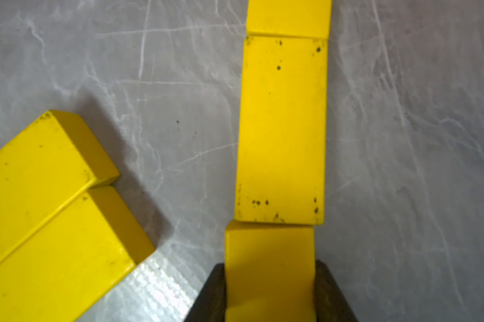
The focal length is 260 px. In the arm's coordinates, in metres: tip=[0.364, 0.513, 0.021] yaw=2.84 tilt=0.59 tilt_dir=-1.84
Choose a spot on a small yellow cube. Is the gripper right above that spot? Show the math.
Small yellow cube: pixel (270, 265)
Going straight down, the gripper lands at: (273, 278)
Offset right in the picture ≈ 0.000 m
Offset up in the picture ≈ 0.007 m
Picture right, in the arm's axes = (cos(yaw), sin(yaw)) = (cos(2.84), sin(2.84)) = (-0.955, 0.297)
Picture up, in the arm's axes = (-sin(yaw), cos(yaw)) = (-0.297, -0.955)
Move = offset right × picture right + offset up × picture up = 0.000 × (-0.955, 0.297) + 0.007 × (-0.297, -0.955) = (-0.002, -0.007) m
New position = tip + move = (0.364, 0.513) + (-0.002, -0.007) = (0.362, 0.506) m
Length of the move = √((-0.002)² + (-0.007)²) = 0.007 m
Lined up (within 0.02 m)? 0.007 < 0.02, so yes
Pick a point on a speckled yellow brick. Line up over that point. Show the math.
Speckled yellow brick: pixel (282, 128)
Going straight down, the gripper lands at: (273, 278)
Offset right in the picture ≈ 0.003 m
Offset up in the picture ≈ 0.050 m
Picture right, in the arm's axes = (cos(yaw), sin(yaw)) = (cos(2.84), sin(2.84)) = (-0.955, 0.297)
Picture up, in the arm's axes = (-sin(yaw), cos(yaw)) = (-0.297, -0.955)
Move = offset right × picture right + offset up × picture up = 0.003 × (-0.955, 0.297) + 0.050 × (-0.297, -0.955) = (-0.018, -0.047) m
New position = tip + move = (0.364, 0.513) + (-0.018, -0.047) = (0.346, 0.466) m
Length of the move = √((-0.018)² + (-0.047)²) = 0.050 m
Lined up to begin with (within 0.02 m)? 0.050 ≥ 0.02, so no
